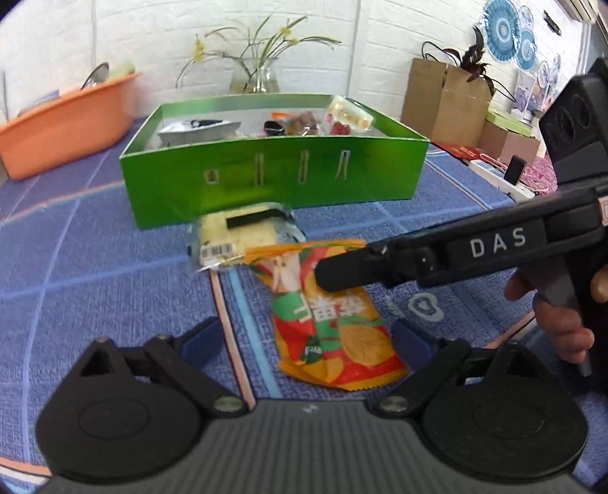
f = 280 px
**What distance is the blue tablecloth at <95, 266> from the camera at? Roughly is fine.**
0.18 m

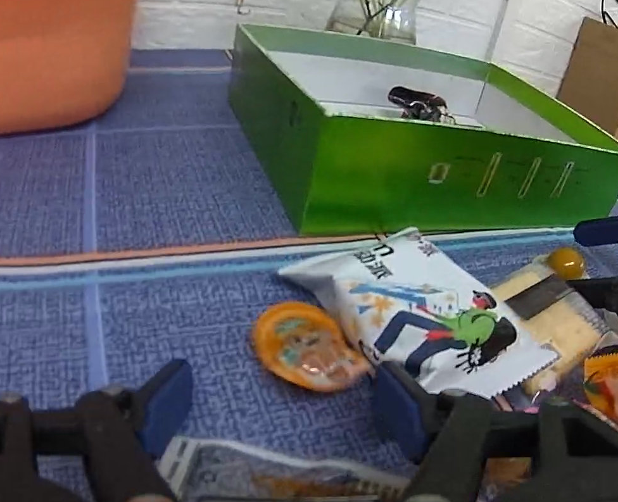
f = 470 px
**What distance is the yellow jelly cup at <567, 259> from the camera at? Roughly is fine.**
0.25 m

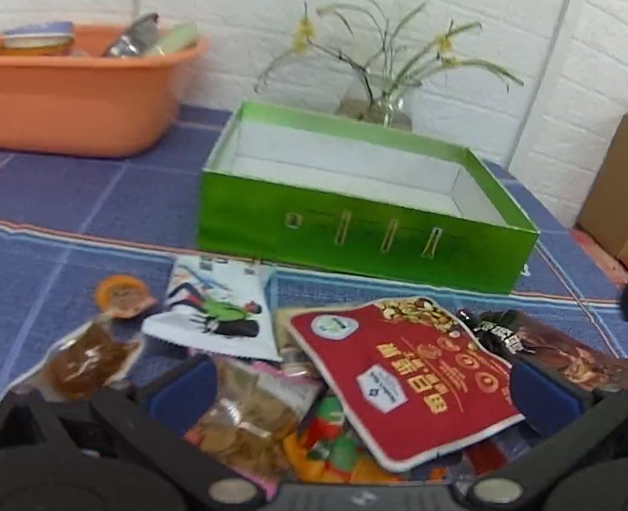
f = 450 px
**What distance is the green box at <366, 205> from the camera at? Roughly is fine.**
0.34 m

